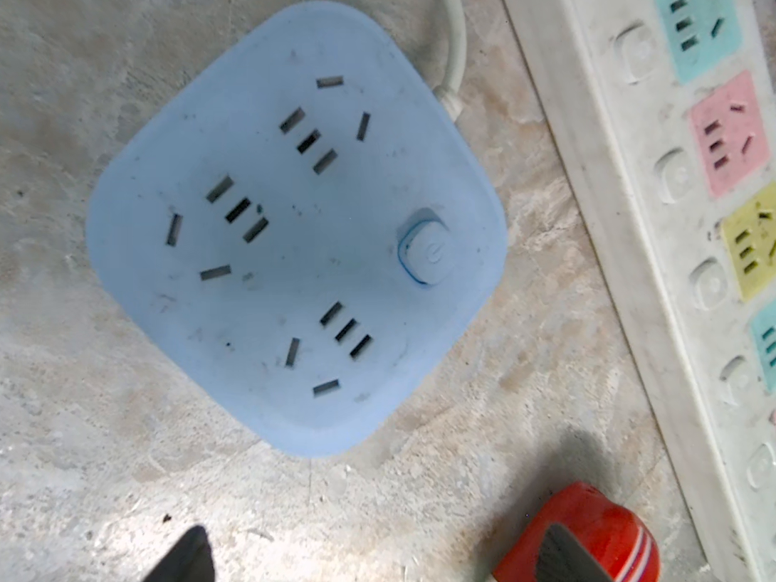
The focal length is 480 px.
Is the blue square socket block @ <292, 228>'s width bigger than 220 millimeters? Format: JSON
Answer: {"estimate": false}
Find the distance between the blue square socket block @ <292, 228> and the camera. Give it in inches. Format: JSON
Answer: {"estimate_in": 4.9}
